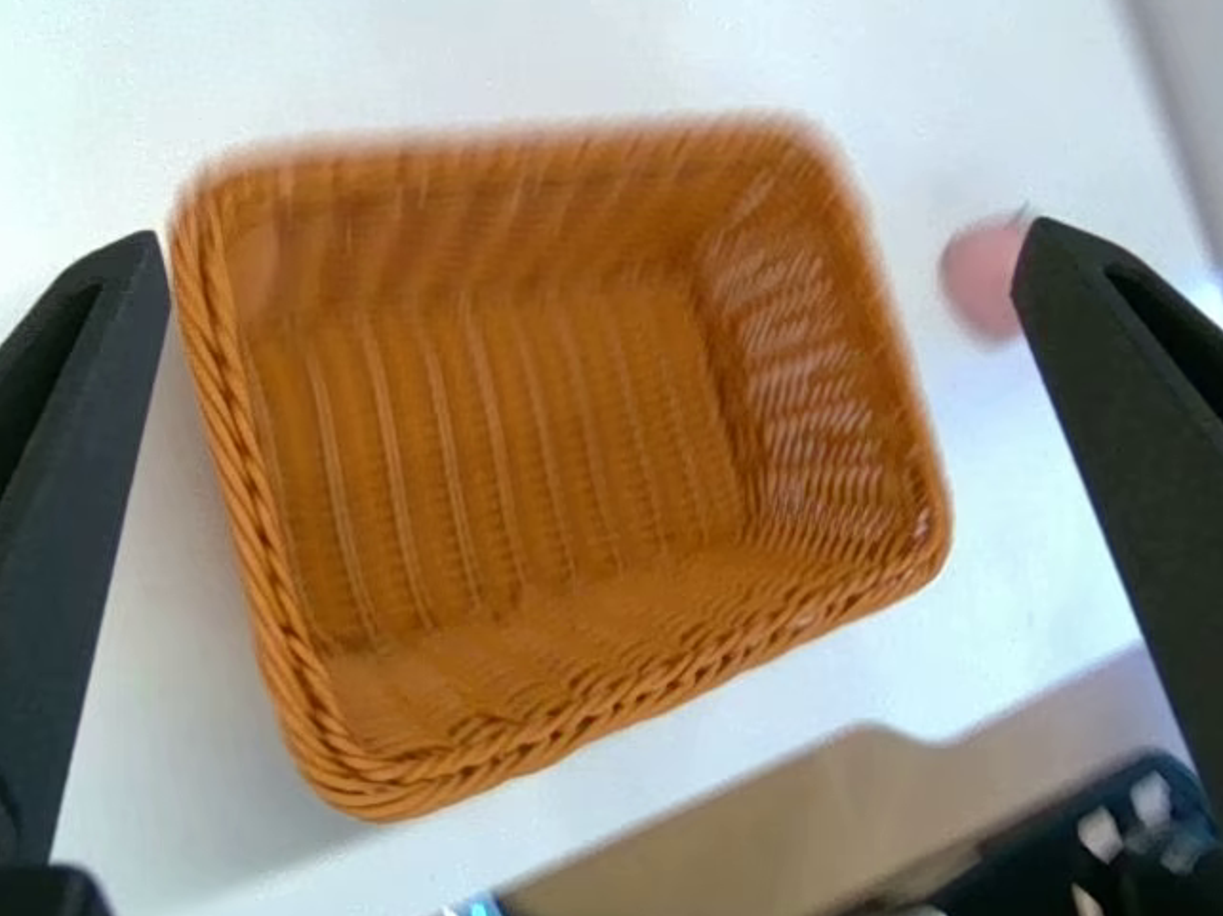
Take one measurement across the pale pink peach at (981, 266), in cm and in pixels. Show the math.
Real size ≈ 7.0 cm
Edge pixels: (975, 339), (986, 220)
Apparent size = sqrt((986 - 975)^2 + (339 - 220)^2) = 120 px
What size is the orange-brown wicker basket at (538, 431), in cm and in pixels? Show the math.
Real size ≈ 20.5 cm
Edge pixels: (496, 132), (637, 722)
Apparent size = sqrt((637 - 496)^2 + (722 - 132)^2) = 607 px
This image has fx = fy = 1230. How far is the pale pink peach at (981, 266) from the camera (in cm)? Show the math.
Depth = focal length * real size / apparent size = 1230 * 7.0 / 120 = 71.8 cm
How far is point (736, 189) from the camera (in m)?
0.523
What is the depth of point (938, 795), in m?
0.585
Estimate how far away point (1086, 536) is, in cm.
70.7
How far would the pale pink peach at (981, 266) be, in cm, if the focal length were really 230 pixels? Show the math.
Depth = focal length * real size / apparent size = 230 * 7.0 / 120 = 13.4 cm
